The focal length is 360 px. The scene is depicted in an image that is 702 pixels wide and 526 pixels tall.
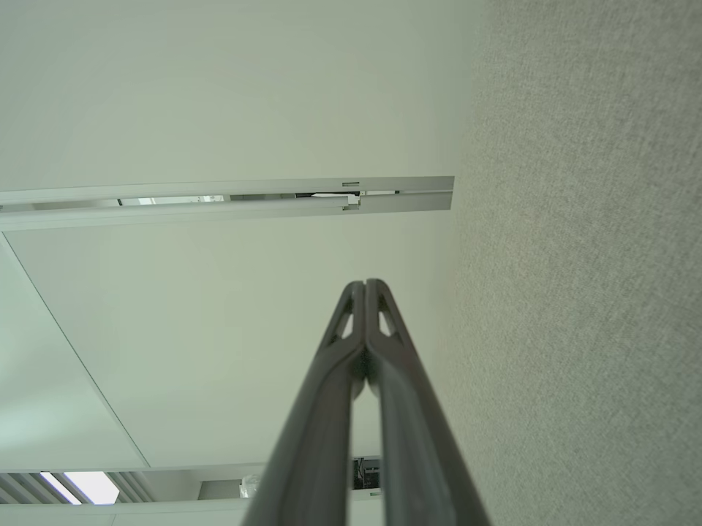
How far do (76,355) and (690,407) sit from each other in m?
1.24

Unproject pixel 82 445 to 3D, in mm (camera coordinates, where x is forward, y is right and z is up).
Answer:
(1209, -918, -624)

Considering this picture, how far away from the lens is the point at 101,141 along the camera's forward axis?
685mm

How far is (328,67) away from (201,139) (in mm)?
276

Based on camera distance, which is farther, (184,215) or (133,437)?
(133,437)

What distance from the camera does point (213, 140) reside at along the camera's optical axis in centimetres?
69.2

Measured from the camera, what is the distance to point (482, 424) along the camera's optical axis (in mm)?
336

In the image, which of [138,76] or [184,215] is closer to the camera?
[138,76]

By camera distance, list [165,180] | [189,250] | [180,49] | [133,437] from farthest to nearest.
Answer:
[133,437] > [189,250] > [165,180] > [180,49]

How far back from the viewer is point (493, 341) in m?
0.30

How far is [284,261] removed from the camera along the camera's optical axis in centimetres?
84.2

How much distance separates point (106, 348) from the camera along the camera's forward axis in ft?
3.19

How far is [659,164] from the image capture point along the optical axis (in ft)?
0.47

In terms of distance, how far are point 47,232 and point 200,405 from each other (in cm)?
64.1

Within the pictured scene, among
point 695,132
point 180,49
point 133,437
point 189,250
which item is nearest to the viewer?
point 695,132

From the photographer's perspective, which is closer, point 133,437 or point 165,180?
point 165,180

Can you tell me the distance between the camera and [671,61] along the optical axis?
13.5cm

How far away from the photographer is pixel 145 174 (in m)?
0.72

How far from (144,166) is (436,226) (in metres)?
0.62

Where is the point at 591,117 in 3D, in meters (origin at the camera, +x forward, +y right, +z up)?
(0.181, 0.123, 0.074)

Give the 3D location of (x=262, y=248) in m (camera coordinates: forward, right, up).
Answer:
(0.821, -0.201, 0.034)

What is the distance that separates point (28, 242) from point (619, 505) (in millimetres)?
1077

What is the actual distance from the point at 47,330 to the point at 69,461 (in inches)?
26.33
